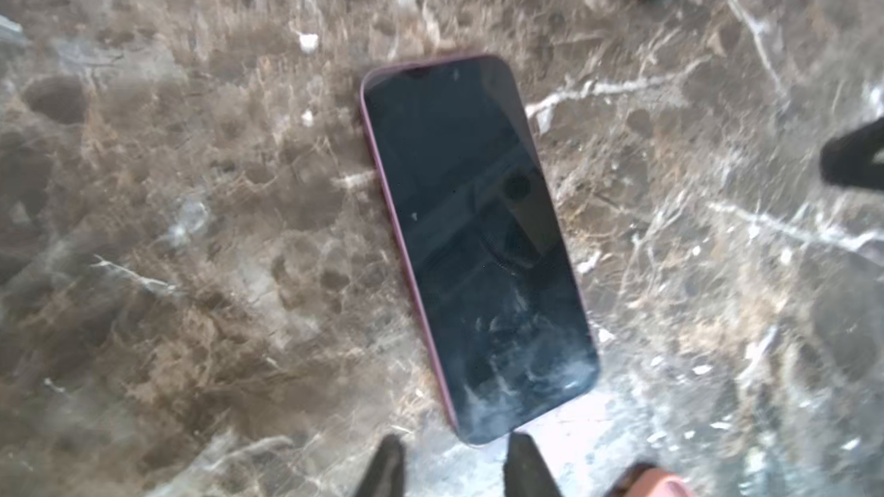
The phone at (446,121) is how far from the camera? About 6.8 inches
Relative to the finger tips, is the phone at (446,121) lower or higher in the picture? Higher
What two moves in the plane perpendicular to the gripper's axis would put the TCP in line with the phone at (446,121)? Left: 0.1 inches / up: 1.9 inches
